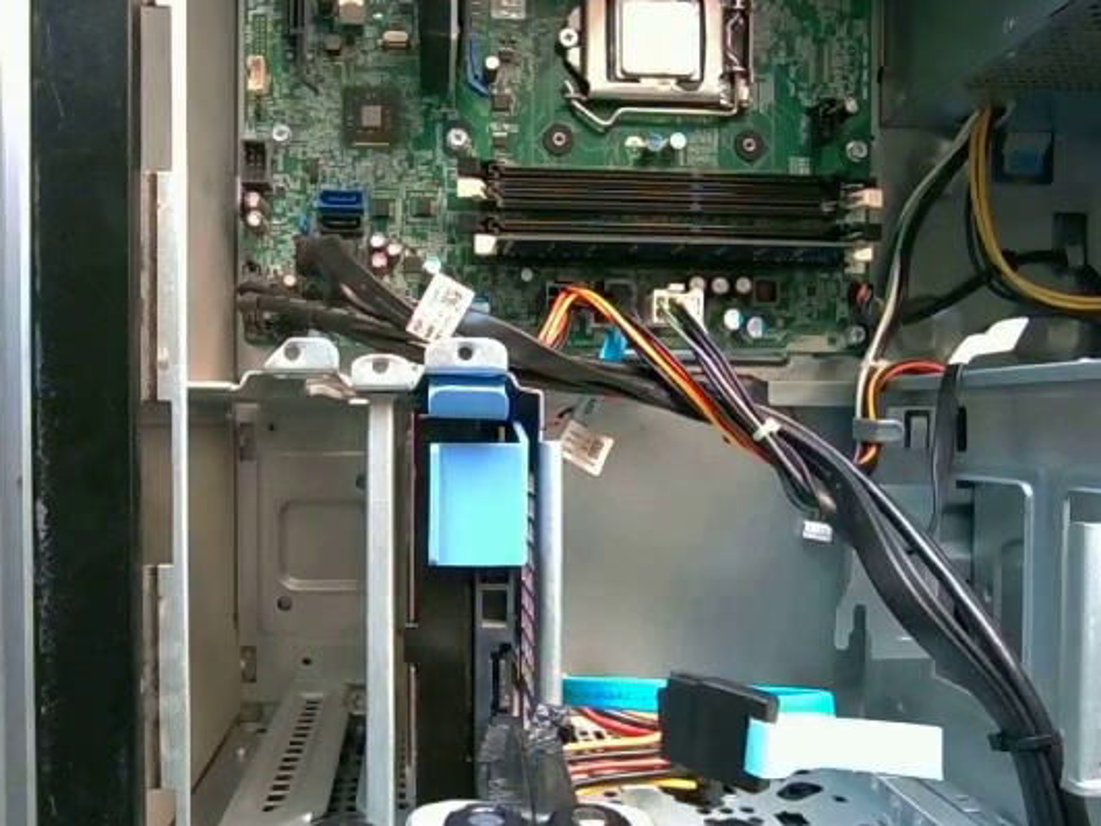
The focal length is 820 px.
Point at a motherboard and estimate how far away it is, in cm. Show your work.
Location: (520, 114)
Edge pixels: (243, 148), (870, 148)
Apparent span = 870 - 243 = 627 px
Real span ≈ 24.0 cm
Distance = focal length * real span / apparent span = 820 * 24.0 / 627 = 31.4 cm
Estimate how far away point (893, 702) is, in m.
0.311
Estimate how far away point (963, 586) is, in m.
0.230
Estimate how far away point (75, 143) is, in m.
0.148
